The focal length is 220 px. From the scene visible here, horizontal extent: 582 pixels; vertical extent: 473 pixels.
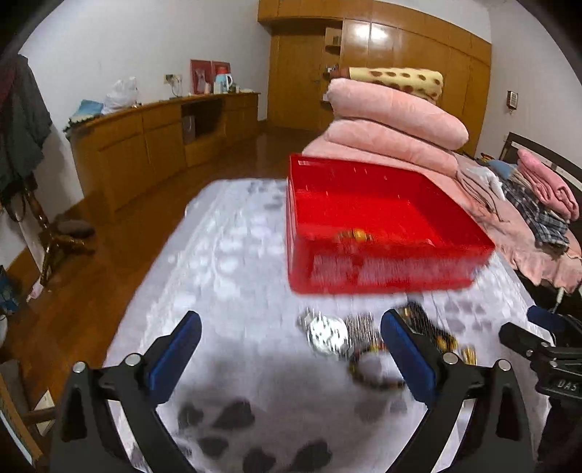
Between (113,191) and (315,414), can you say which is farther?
(113,191)

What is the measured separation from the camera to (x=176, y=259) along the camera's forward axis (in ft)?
0.749

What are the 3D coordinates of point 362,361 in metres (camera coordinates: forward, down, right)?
(0.157, 0.092, 0.058)

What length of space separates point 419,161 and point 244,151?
1801 mm

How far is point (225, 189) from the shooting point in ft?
1.212

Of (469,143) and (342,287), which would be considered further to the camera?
(469,143)

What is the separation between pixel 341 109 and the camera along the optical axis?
0.814m

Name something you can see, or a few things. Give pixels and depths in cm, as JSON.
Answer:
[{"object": "red tray", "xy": [382, 269], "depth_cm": 18.7}, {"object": "cloth-covered table", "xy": [233, 284], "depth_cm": 21.1}]

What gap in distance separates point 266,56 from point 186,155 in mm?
2764

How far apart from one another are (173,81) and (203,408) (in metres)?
2.443

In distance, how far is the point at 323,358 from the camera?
0.159m

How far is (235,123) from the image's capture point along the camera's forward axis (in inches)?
81.28

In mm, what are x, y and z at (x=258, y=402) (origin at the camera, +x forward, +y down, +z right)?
(128, 107, -22)

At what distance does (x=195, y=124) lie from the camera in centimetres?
175.0

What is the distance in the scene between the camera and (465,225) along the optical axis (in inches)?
9.63

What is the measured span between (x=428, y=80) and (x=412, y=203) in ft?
2.539

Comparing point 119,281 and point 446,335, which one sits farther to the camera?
point 119,281

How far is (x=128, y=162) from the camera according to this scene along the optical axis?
1.073m
